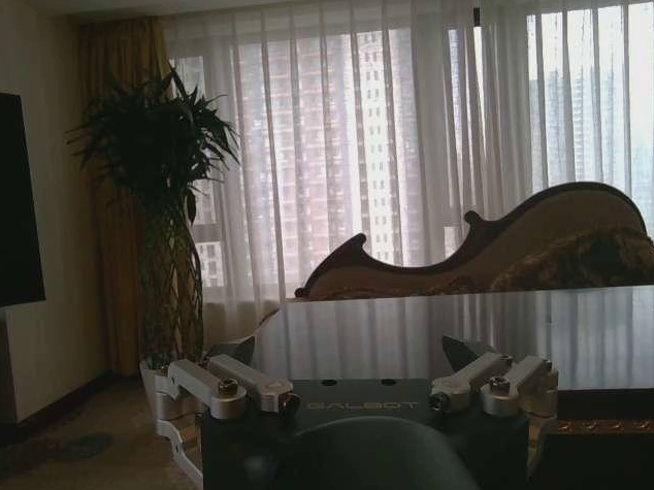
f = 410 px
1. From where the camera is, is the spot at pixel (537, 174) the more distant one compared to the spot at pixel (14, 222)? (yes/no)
Yes.
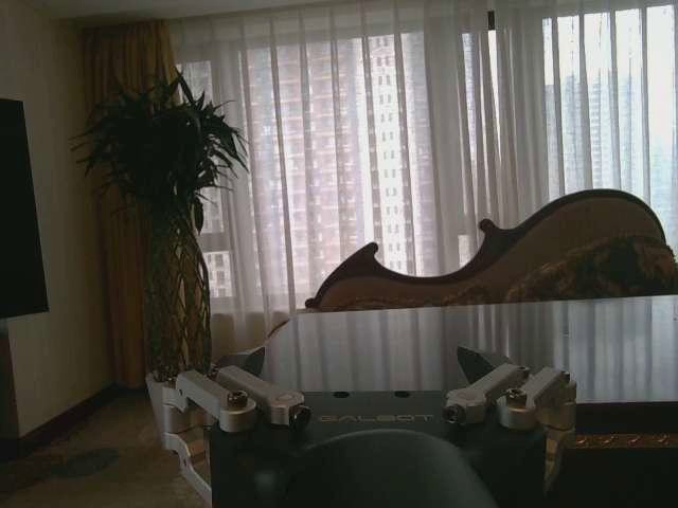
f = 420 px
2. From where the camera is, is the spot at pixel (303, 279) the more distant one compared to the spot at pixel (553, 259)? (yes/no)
Yes.
